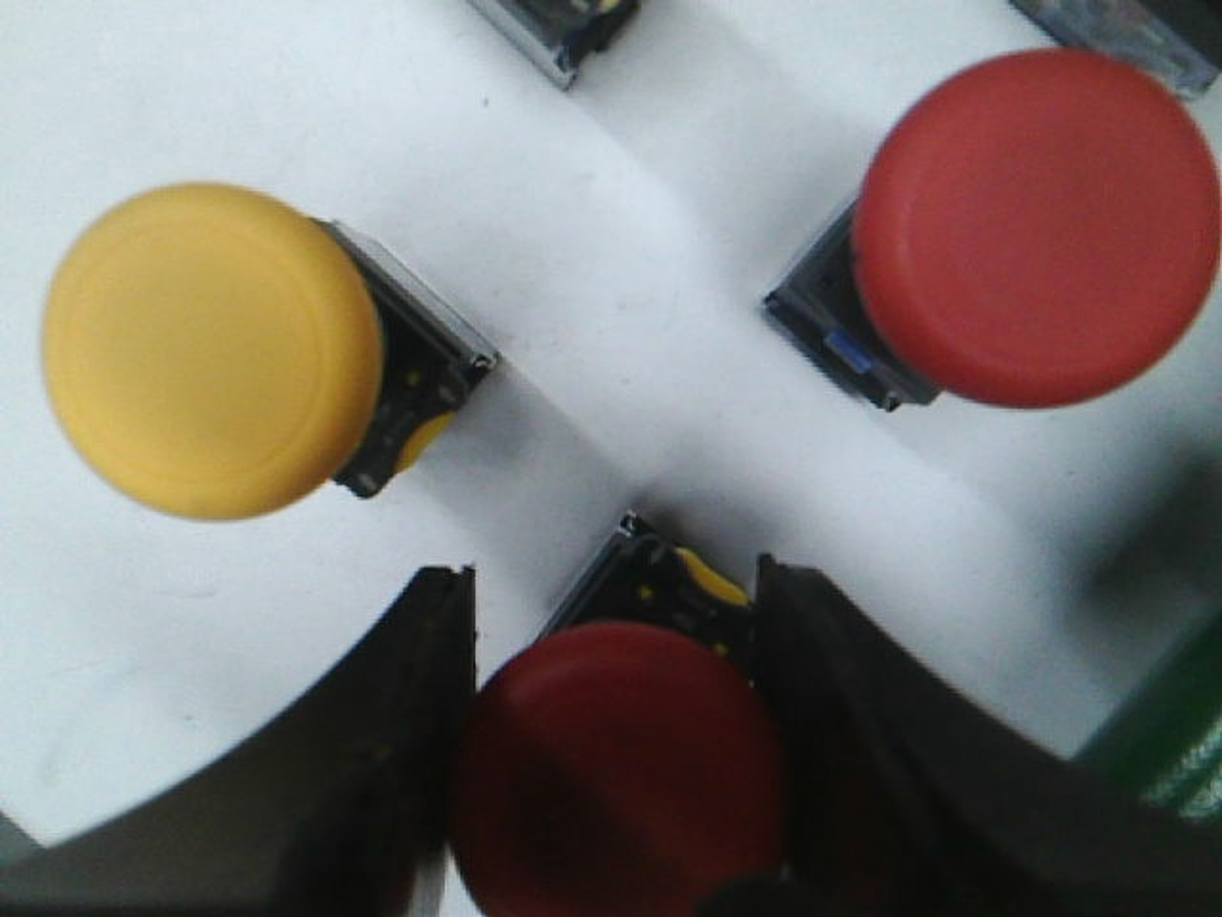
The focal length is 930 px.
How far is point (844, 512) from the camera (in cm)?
17.7
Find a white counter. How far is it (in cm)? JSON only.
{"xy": [631, 247], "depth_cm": 17.6}
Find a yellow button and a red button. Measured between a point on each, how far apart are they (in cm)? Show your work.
Yellow button: at (212, 350), depth ~ 10.4 cm
Red button: at (623, 772), depth ~ 10.0 cm
Gap in the image plane ~ 6.4 cm
Depth gap = 10.4 - 10.0 = 0.4 cm
Distance = sqrt(gap in the image plane**2 + depth gap**2) = sqrt(6.4**2 + 0.4**2) = 6.4 cm
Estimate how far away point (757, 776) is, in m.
0.103
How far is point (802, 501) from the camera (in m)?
0.178
